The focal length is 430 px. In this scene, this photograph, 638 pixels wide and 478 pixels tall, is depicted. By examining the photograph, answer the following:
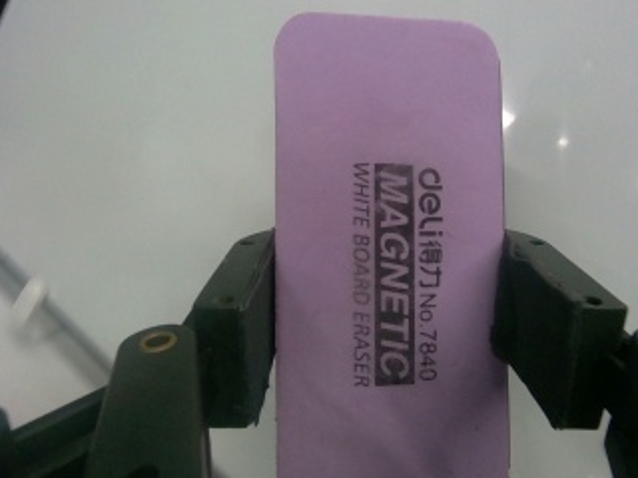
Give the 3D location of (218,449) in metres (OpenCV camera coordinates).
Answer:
(-0.040, 0.083, 0.173)

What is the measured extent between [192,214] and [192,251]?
16mm

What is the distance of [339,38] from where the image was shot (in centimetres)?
9.2

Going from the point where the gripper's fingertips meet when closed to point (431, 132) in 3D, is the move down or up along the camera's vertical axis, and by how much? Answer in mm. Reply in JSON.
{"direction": "up", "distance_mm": 31}

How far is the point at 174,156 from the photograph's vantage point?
19.1cm

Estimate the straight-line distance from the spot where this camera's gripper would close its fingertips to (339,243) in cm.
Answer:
2.6

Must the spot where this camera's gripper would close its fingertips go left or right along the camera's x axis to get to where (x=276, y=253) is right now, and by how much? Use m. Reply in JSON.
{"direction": "left", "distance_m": 0.025}

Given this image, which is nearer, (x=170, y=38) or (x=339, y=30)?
(x=339, y=30)

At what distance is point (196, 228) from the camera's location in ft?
0.60

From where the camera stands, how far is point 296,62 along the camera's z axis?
9.2 centimetres

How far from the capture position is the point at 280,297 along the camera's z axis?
0.09m

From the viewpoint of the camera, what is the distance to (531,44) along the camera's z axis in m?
0.15

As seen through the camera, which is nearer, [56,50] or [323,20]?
[323,20]

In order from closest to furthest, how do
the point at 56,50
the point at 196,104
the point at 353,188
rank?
the point at 353,188, the point at 196,104, the point at 56,50

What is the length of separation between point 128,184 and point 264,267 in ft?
0.46

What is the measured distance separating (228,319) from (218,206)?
0.380ft

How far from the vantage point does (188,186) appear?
0.613 feet

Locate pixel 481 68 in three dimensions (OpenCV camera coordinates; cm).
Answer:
(3.6, -3.7, 9.2)

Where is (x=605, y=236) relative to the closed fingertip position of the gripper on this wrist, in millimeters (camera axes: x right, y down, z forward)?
(76, -9, 22)

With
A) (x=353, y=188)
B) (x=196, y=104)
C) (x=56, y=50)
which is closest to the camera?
(x=353, y=188)

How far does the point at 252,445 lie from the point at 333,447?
0.297 ft

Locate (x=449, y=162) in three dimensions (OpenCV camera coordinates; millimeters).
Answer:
(28, -16, 91)

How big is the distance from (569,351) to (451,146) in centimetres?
4.6

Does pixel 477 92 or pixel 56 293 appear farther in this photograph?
pixel 56 293

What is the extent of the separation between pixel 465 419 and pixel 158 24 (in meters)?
0.20

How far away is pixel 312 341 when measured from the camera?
90 mm

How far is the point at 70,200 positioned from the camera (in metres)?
0.21
